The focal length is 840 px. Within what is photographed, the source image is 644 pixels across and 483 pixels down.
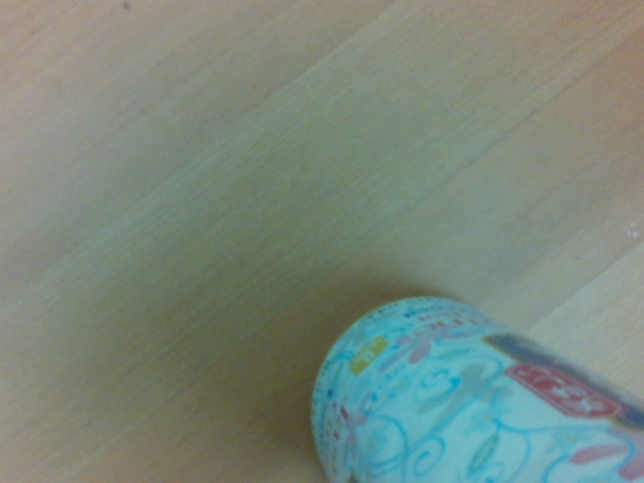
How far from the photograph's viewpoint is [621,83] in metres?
0.214

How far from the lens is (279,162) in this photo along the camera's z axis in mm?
200

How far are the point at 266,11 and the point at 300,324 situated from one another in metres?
0.074

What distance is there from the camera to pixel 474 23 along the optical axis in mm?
207

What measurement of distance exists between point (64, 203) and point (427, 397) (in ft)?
0.311

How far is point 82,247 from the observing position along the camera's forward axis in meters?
0.192

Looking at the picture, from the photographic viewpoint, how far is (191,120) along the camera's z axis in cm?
19.5

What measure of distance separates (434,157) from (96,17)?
0.280ft

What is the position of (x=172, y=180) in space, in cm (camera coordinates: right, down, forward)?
(-3.5, -1.4, 19.5)

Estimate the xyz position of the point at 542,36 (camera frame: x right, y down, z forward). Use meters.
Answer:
(0.054, -0.050, 0.210)

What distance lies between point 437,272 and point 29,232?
0.096 meters

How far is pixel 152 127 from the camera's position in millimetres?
194

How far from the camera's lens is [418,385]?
15.3 cm

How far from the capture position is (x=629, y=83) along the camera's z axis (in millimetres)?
215

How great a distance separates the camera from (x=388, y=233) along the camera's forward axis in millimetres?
206

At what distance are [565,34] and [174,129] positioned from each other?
0.099 metres

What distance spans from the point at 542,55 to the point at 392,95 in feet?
0.129

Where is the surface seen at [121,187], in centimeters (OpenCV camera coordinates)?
(-4.6, -1.2, 19.3)

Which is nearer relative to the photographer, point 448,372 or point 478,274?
point 448,372

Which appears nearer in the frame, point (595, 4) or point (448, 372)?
point (448, 372)
